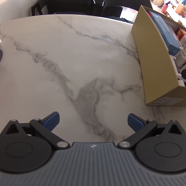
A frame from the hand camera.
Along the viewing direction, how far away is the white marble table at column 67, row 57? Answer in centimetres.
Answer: 25.7
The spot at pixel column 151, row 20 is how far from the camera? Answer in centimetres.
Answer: 19.1
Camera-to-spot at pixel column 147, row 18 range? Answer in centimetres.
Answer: 20.7
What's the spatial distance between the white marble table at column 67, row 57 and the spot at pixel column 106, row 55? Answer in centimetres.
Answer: 10.3
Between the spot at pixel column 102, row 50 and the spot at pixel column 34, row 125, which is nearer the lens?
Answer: spot at pixel column 34, row 125
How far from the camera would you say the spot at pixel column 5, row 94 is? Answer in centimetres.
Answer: 20.3
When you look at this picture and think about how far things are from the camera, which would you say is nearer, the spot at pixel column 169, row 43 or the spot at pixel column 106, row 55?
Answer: spot at pixel column 169, row 43
